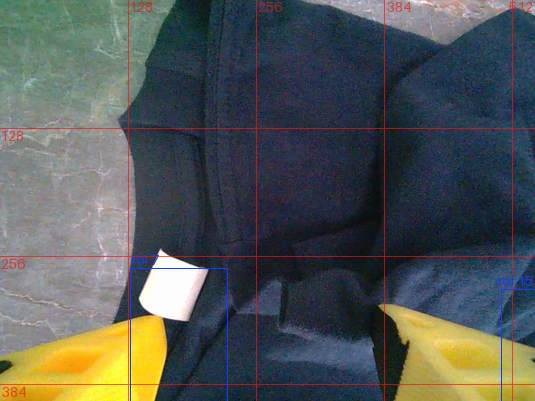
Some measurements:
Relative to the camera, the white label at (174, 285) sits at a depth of 14 centimetres.
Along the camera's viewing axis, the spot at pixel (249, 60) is 13 centimetres out.
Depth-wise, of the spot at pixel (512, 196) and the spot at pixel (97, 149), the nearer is the spot at pixel (512, 196).
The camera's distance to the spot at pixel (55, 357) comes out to 7 centimetres.
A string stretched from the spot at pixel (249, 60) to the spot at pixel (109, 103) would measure 6 centimetres.
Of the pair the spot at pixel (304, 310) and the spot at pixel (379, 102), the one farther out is the spot at pixel (379, 102).
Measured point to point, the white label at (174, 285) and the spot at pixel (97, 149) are 7 centimetres apart.
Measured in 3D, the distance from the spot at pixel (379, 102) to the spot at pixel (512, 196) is 6 centimetres.
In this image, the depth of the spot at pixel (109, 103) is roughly 14 centimetres.
